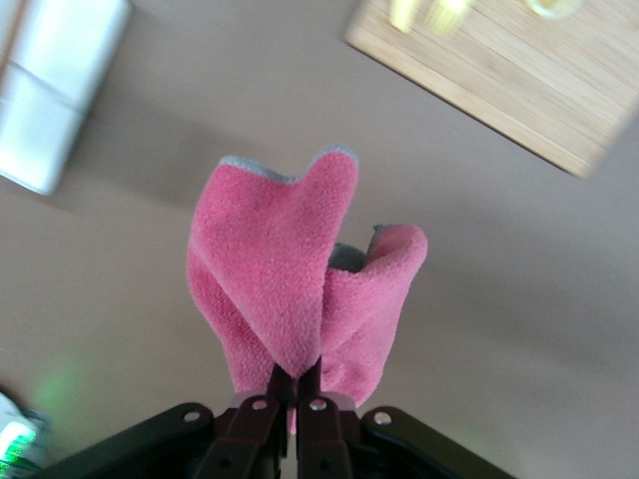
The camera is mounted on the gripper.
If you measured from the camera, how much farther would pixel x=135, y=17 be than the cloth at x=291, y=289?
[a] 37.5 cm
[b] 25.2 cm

b

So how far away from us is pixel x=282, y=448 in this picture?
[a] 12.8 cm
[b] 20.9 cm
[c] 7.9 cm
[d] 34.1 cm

a

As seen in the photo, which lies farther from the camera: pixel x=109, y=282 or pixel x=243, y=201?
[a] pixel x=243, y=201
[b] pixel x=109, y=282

b

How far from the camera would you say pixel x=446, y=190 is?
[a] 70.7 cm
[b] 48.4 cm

b

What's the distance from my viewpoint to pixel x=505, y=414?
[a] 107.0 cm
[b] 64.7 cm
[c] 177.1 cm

b

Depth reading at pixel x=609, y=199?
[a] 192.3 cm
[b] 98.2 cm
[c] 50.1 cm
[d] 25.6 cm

c

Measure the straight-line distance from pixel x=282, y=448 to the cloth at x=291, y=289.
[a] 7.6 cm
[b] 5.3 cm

b

